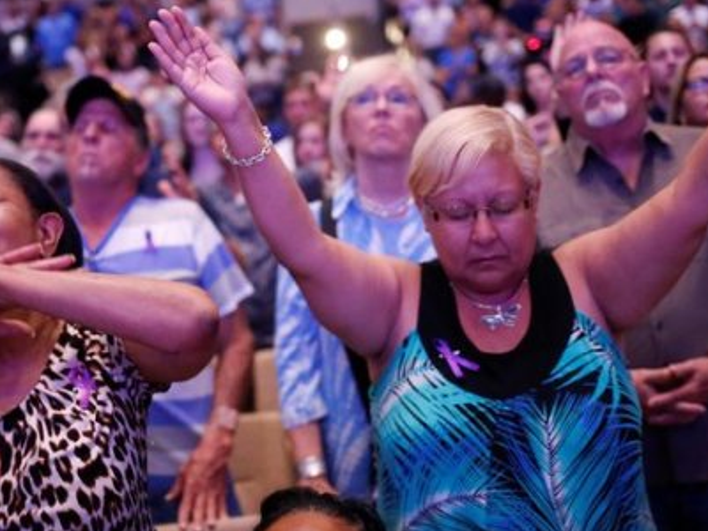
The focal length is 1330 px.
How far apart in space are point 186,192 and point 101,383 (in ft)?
8.57

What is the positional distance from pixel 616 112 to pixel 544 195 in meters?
0.22

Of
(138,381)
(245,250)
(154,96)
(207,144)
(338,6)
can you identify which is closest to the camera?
(138,381)

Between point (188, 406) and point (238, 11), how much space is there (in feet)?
48.0

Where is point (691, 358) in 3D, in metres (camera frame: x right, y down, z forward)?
(0.65, 0.18, 2.59)

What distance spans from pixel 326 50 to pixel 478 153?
15.1 m

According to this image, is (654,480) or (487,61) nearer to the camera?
(654,480)

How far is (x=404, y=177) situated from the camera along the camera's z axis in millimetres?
2695

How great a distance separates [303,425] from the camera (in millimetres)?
2560

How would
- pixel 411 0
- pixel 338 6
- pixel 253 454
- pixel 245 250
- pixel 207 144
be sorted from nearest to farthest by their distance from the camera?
pixel 253 454
pixel 245 250
pixel 207 144
pixel 411 0
pixel 338 6

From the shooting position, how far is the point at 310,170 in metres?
4.57

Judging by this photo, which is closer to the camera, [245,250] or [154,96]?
[245,250]

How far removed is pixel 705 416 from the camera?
2556mm

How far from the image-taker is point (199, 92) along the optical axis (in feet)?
5.76

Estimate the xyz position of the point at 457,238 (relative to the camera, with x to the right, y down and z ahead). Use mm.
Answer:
(145, -38, 1875)

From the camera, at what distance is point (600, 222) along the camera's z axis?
8.48ft

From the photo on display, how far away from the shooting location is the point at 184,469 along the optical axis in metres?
2.56

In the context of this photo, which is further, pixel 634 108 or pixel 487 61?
pixel 487 61

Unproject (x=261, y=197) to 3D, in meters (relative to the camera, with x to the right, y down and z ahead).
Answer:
(-0.12, -0.09, 1.78)

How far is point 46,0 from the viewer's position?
1695 centimetres

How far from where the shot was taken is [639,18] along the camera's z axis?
16.1ft

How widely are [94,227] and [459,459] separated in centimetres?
135

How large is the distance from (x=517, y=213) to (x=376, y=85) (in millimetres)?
909
